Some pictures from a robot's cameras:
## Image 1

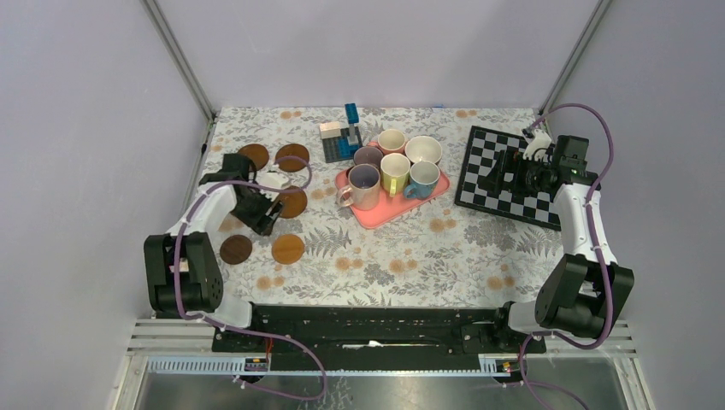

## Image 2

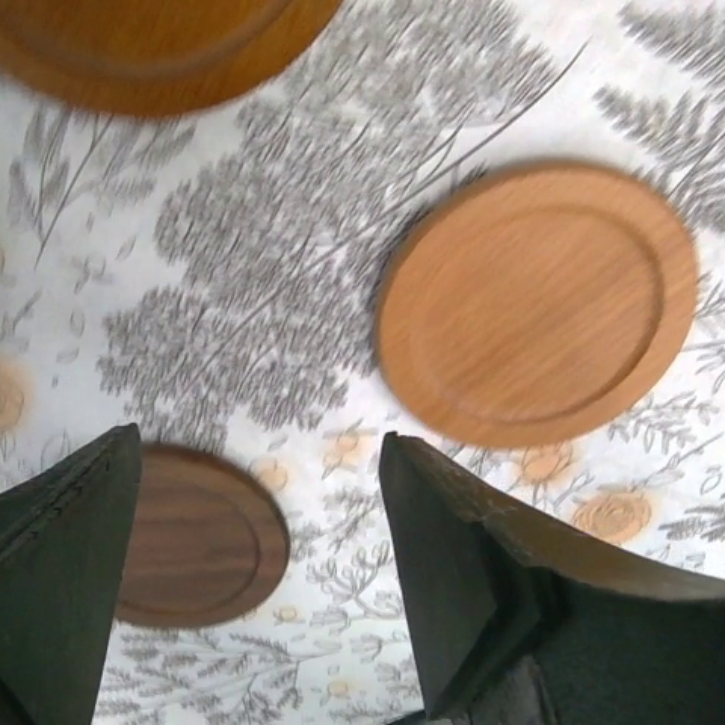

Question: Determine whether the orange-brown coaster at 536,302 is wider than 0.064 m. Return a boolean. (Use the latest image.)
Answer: True

